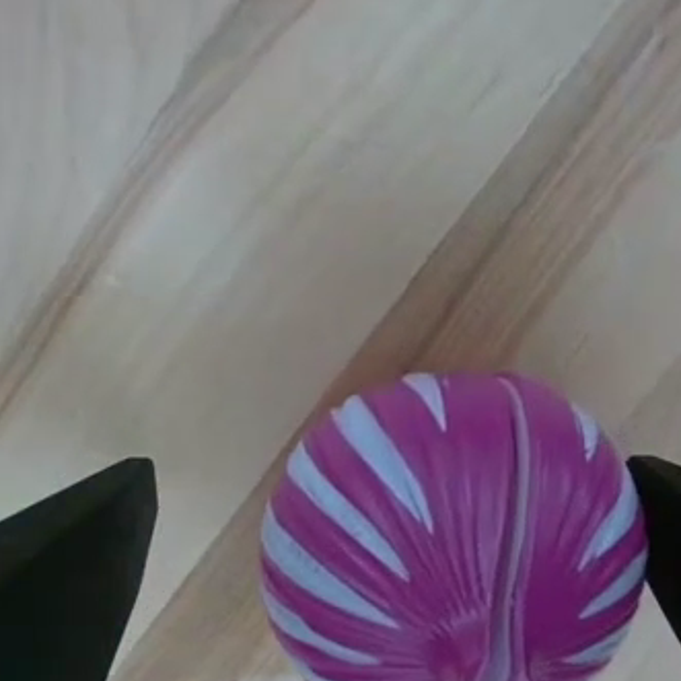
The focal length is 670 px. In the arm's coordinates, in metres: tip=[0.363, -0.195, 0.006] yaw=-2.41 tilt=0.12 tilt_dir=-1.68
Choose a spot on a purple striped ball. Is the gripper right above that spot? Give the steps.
Purple striped ball: at (449, 546)
Spot straight below the gripper: (396, 491)
Gap right in the picture: about 0.003 m
Gap up in the picture: about 0.004 m
Picture right, in the arm's axes = (cos(yaw), sin(yaw)) = (cos(-2.41), sin(-2.41)) = (-0.744, -0.668)
Picture up, in the arm's axes = (-sin(yaw), cos(yaw)) = (0.668, -0.744)
Move = gap right * picture right + gap up * picture up = 0.003 * (-0.744, -0.668) + 0.004 * (0.668, -0.744) = (0.000, -0.005) m
New position = tip + move = (0.363, -0.195) + (0.000, -0.005) = (0.363, -0.200) m
Distance to move = sqrt(0.000^2 + (-0.005)^2) = 0.005 m
Lined up (within 0.02 m)? 0.005 < 0.02, so yes
